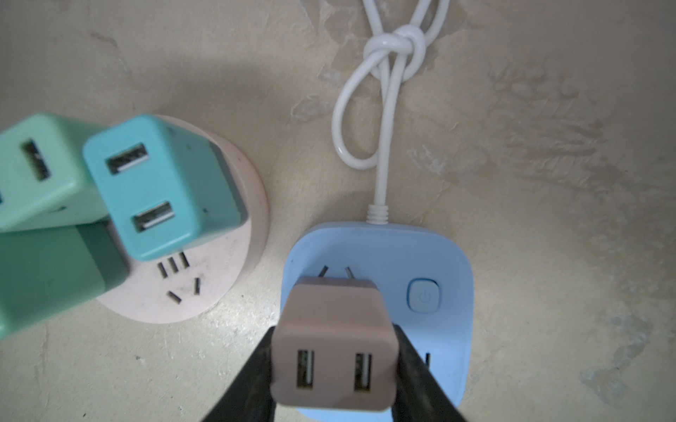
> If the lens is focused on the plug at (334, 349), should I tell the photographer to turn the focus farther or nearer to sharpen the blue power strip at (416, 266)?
Farther
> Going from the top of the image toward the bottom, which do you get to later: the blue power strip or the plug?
The plug
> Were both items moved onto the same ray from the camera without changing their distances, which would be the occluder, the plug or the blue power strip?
The plug
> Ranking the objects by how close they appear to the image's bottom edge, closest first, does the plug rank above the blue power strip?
Yes
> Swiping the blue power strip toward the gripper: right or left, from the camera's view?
Left
